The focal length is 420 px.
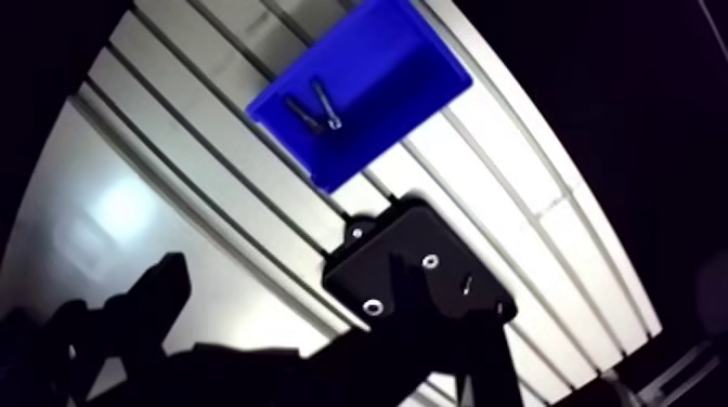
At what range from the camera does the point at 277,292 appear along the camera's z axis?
1.573ft

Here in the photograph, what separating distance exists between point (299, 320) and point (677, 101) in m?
1.158

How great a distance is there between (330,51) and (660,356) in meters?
2.224

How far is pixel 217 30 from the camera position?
35.7 cm

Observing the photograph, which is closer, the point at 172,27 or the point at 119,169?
the point at 172,27

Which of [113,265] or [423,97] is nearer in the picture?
[423,97]

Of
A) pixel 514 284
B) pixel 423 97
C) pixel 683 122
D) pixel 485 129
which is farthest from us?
pixel 683 122

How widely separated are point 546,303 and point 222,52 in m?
0.478

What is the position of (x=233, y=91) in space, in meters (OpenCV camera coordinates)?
(-0.124, -0.121, 0.382)

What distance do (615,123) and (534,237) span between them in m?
0.745

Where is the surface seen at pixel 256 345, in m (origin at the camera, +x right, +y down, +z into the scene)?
(-0.136, 0.172, 0.516)

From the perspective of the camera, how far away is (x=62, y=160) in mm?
408

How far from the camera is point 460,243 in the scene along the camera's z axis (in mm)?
442

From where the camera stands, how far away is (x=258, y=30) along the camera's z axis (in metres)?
0.356

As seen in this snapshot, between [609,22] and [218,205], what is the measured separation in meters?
0.993

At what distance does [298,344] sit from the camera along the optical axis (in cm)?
51.0

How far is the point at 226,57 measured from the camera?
0.368 meters

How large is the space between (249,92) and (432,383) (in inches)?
17.71

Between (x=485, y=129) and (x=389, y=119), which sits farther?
(x=485, y=129)

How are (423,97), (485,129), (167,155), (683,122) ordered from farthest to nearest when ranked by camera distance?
1. (683,122)
2. (167,155)
3. (485,129)
4. (423,97)

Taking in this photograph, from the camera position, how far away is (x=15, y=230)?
456mm

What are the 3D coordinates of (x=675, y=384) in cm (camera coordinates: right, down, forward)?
(183.5, 98.9, 174.4)

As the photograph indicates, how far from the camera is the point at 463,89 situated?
30.3 cm
